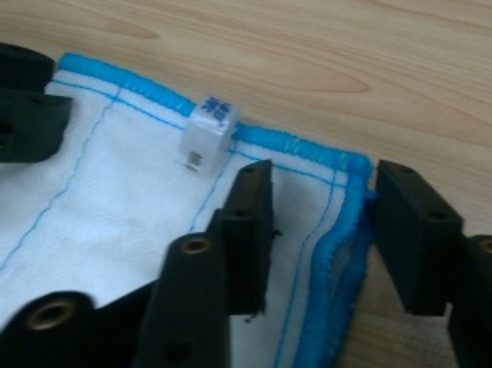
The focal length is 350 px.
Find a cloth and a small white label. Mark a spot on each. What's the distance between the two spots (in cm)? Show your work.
Cloth: at (66, 223), depth ≈ 9.4 cm
Small white label: at (213, 119), depth ≈ 9.4 cm
Gap in the image plane ≈ 4.9 cm
Depth gap = 9.4 - 9.4 = 0.0 cm
Total distance = √(gap in the image plane² + depth gap²) = √(4.9² + 0.0²) = 4.9 cm
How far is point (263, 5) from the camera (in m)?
0.164
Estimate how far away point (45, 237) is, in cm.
9.2
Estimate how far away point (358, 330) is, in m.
0.098
